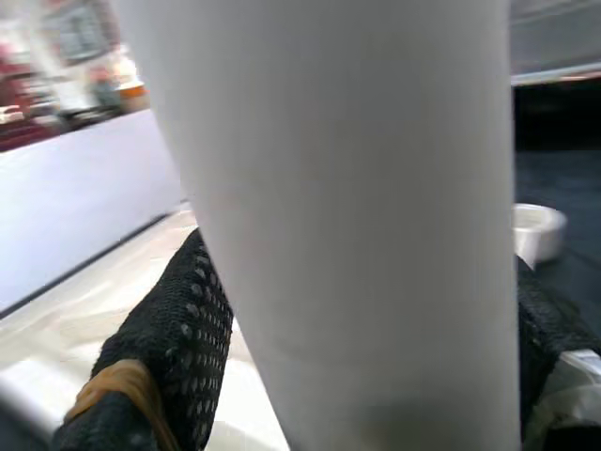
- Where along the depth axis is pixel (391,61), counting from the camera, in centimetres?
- 4.6 centimetres.
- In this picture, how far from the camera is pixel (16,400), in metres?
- 0.333 metres.
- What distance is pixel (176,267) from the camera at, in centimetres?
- 7.1 centimetres.
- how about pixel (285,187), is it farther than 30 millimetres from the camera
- Yes.
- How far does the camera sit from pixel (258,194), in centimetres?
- 5.5 centimetres.
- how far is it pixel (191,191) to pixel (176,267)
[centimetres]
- 1.6 centimetres.
